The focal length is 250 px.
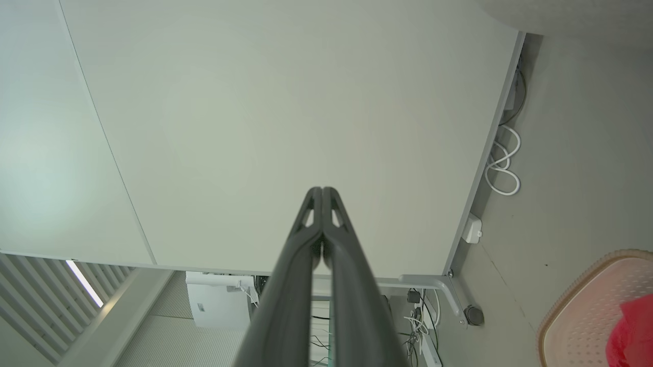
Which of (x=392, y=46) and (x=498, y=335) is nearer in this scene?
(x=392, y=46)

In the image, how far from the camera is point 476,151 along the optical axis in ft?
2.384

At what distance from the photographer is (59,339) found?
209.2 cm

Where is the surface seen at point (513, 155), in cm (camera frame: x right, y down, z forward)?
(54.8, -7.5, 70.6)

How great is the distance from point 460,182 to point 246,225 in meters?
0.734

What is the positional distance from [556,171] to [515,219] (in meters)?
0.189

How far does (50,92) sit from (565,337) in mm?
1354

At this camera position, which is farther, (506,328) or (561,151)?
(506,328)

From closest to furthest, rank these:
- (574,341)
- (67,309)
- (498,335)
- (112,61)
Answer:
(574,341), (112,61), (498,335), (67,309)

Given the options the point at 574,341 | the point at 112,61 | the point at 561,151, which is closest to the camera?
the point at 574,341

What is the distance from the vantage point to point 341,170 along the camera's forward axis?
0.779 meters

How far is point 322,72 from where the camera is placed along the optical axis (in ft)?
2.113

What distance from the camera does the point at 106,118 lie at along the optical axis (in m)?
0.722

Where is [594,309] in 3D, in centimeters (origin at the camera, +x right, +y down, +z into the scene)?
(42.9, 20.3, 36.5)

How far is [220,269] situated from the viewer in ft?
3.351

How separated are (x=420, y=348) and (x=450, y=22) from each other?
5.113ft

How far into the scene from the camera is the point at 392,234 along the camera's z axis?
89.3cm

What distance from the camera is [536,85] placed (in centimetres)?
62.0

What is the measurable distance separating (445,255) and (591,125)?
60.4cm

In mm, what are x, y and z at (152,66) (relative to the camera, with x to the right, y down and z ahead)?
(-455, -307, 650)

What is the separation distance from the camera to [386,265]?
969 millimetres

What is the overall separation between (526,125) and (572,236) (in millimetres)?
306

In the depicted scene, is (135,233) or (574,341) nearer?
(574,341)
